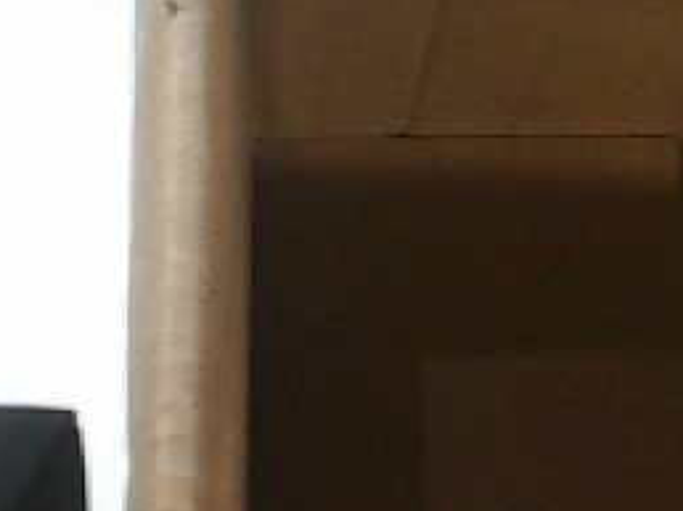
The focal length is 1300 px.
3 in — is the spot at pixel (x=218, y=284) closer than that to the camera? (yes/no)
no
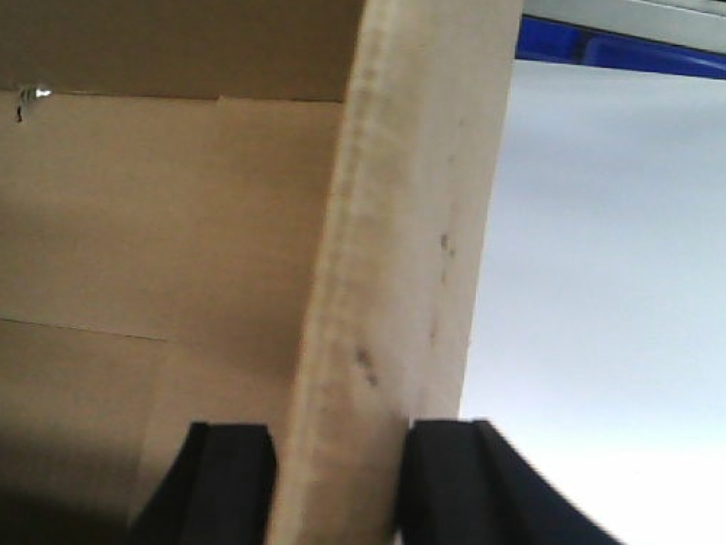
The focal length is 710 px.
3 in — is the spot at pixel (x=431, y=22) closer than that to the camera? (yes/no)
no
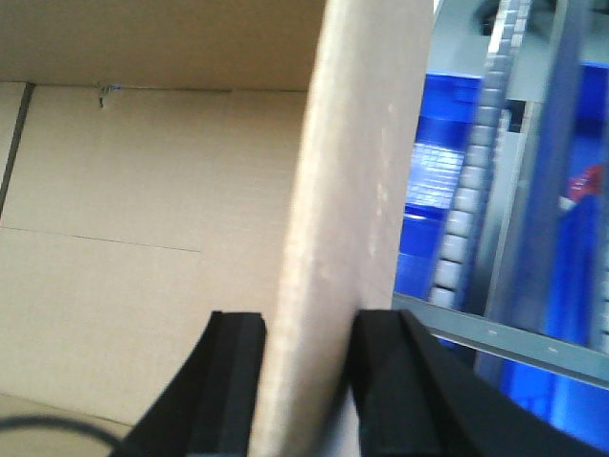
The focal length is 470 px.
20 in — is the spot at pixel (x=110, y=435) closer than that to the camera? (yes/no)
yes
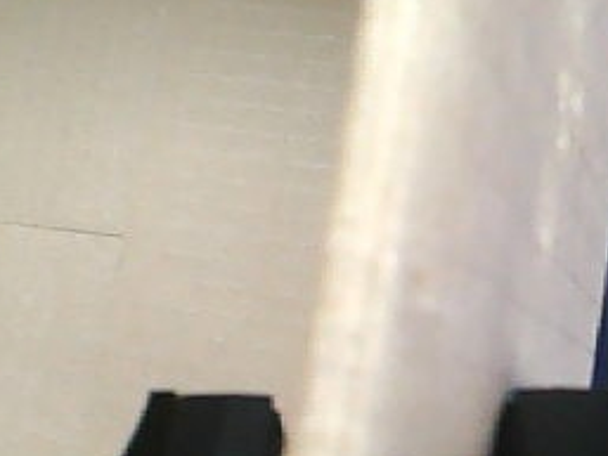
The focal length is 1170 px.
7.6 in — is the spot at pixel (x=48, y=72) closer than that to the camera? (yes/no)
no
